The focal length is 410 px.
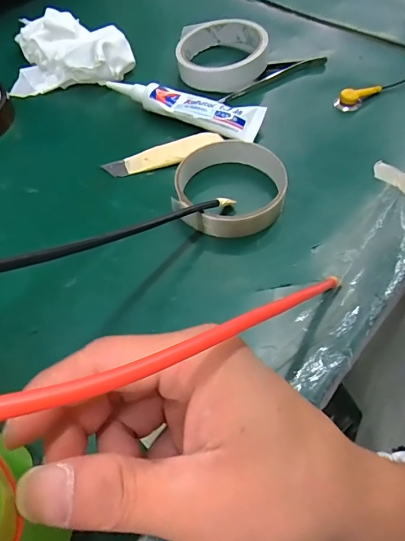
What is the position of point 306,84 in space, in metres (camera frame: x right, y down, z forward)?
(0.100, -0.180, 0.398)

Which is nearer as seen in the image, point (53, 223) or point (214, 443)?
point (214, 443)

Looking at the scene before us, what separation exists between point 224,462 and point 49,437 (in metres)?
0.07

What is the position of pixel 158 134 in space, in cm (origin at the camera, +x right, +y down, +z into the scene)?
(-3.9, -12.1, 36.6)

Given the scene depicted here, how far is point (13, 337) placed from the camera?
0.26 metres

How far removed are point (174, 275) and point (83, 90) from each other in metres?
0.24

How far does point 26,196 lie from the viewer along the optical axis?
1.088 ft

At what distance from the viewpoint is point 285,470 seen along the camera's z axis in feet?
0.44

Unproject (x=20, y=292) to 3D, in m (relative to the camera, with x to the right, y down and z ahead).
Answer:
(-0.125, 0.015, 0.282)

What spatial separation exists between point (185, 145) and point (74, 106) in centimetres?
13.9

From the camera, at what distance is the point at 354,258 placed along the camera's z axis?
0.854 ft

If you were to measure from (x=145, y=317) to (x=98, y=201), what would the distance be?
0.11 meters

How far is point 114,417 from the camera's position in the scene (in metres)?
0.17

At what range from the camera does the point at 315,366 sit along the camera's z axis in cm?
24.2

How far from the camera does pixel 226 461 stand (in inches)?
5.18

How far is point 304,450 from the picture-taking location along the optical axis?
0.458 ft

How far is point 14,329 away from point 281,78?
1.052 ft

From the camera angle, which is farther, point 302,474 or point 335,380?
point 335,380

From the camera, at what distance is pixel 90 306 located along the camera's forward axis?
10.73 inches

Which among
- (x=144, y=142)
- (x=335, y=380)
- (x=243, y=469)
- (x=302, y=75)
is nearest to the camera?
(x=243, y=469)

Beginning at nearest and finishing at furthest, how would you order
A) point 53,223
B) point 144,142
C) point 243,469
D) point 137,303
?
point 243,469
point 137,303
point 53,223
point 144,142

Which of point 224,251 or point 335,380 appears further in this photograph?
point 224,251

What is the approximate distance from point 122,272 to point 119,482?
0.563 feet
